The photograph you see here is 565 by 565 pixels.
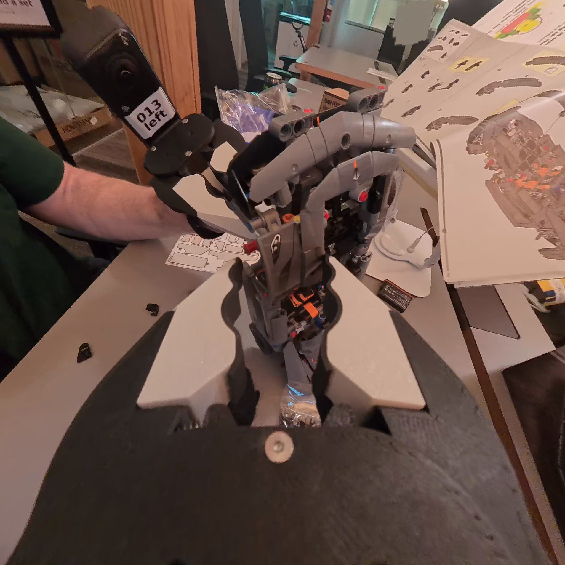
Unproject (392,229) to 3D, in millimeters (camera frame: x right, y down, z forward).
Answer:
(251, -122, 549)

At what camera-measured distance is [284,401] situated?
29.0 cm

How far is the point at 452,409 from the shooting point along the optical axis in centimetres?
6.1

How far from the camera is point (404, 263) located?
487mm

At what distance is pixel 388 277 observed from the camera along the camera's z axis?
1.491ft

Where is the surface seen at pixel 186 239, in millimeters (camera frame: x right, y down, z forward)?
(-173, -78, 426)

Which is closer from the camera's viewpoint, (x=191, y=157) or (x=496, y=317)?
(x=191, y=157)

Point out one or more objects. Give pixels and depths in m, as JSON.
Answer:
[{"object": "sticker sheet", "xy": [206, 252], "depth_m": 0.415}, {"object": "plastic bag", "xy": [252, 105], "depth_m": 0.584}, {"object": "open instruction booklet", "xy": [505, 182], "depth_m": 0.289}]

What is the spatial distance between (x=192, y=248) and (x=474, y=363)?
1.625 feet

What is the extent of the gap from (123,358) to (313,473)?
0.203ft

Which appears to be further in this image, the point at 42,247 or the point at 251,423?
the point at 42,247

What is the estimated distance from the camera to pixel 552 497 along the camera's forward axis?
0.273 meters

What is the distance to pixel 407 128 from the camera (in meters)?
0.135

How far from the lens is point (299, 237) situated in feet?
0.434

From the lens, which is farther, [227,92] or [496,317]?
[227,92]

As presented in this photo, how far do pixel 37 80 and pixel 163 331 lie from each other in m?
3.395

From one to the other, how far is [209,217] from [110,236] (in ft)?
1.008

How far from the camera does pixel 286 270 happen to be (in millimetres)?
143
